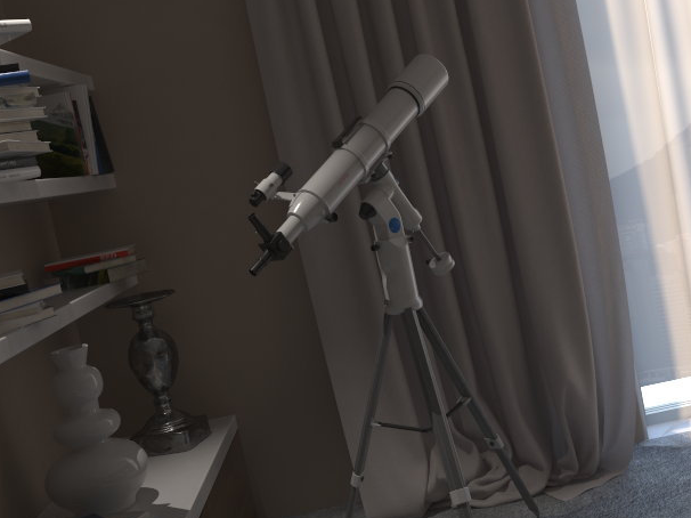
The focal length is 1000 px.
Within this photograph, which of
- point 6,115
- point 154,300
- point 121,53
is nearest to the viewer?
point 6,115

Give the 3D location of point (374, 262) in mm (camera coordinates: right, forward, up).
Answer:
(95, 3229, -12)

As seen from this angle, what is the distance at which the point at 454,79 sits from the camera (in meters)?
3.20

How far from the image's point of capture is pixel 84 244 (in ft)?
11.2

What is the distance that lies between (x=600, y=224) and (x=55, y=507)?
72.7 inches

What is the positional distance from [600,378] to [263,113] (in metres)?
1.43

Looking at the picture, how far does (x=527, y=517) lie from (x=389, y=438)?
510 millimetres

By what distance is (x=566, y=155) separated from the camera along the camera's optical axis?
323 centimetres

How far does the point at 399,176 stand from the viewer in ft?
10.8

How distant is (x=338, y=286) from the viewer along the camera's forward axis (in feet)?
10.8

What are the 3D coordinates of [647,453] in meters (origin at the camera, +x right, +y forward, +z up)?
(1.01, 3.32, -0.65)

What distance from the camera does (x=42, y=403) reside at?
117 inches

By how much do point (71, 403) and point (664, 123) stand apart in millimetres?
2074

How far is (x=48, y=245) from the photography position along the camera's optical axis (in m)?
3.31

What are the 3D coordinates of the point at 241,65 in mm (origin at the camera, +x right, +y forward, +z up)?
(-343, 3336, 641)

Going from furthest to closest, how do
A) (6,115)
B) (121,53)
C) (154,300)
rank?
(121,53), (154,300), (6,115)

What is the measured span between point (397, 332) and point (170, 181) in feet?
2.97

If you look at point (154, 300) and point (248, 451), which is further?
point (248, 451)

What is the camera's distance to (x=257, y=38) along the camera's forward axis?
3.24 metres

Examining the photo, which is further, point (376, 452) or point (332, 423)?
point (332, 423)

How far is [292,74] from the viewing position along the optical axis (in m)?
3.25

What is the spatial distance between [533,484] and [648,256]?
0.85 meters

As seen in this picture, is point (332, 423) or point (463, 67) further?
point (332, 423)
